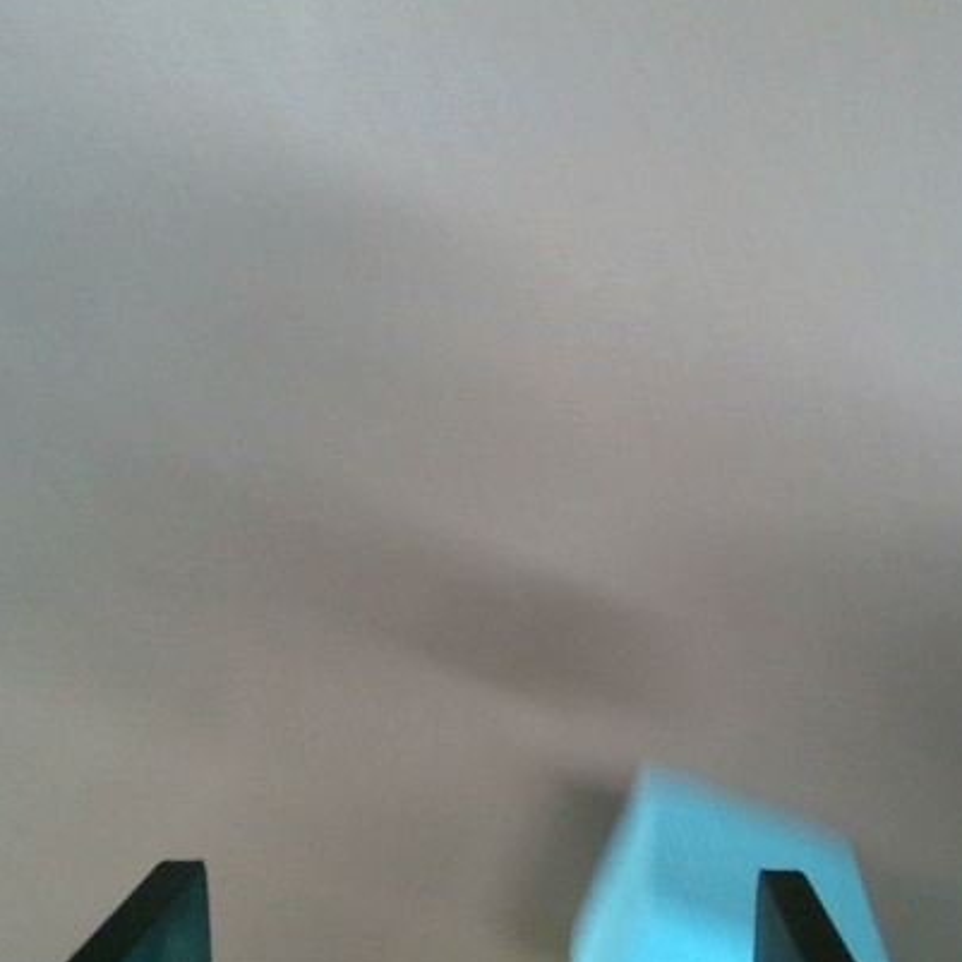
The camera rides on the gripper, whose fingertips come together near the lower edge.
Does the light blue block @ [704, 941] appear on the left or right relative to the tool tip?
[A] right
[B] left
A

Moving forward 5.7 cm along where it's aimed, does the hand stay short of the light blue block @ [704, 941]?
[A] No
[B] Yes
A

